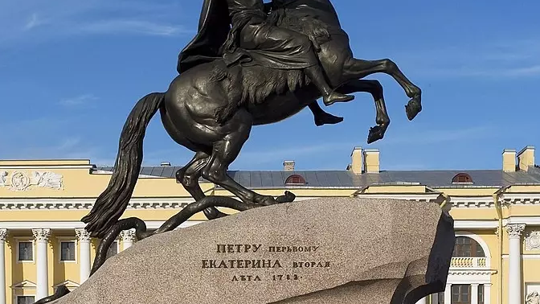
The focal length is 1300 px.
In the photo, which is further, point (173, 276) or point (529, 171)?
point (529, 171)

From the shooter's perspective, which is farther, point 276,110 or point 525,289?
point 525,289

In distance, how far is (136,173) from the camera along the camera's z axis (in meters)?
10.9

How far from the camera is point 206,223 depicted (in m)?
9.56

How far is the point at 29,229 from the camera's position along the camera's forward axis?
2337 inches

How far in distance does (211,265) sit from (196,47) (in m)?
2.31

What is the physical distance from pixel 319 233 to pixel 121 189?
2140 millimetres

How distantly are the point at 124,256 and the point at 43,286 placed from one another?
50750 mm

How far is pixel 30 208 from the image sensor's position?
193 feet

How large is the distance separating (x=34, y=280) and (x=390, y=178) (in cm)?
1745

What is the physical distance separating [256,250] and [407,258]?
1076 millimetres

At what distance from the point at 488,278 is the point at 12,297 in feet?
71.3

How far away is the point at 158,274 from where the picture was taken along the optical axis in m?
9.34

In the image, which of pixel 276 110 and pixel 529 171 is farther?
pixel 529 171

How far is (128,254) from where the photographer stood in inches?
374

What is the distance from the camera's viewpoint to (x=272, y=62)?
10408 mm

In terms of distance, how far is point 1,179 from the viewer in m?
58.7

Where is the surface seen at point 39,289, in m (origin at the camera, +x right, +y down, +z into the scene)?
(-10.48, 6.27, 59.00)

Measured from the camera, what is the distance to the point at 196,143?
10593 mm

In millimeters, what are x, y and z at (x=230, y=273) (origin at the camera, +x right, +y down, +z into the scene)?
(-285, 872, 9305)

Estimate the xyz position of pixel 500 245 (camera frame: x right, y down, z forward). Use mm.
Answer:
(10444, 4246, 59152)
